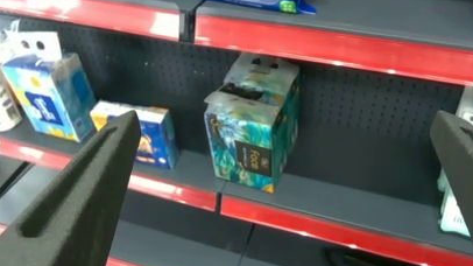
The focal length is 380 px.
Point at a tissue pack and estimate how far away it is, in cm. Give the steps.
Location: (48, 82)
Edge pixels: (36, 56), (79, 140)
Size in the image = sqrt((79 - 36)**2 + (140 - 56)**2) = 94 px
True size ~ 18.8 cm
Depth = focal length * true size / size in the image = 380 * 18.8 / 94 = 76.0 cm
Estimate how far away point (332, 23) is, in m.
0.475
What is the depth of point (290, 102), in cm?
73.1
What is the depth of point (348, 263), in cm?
100.2
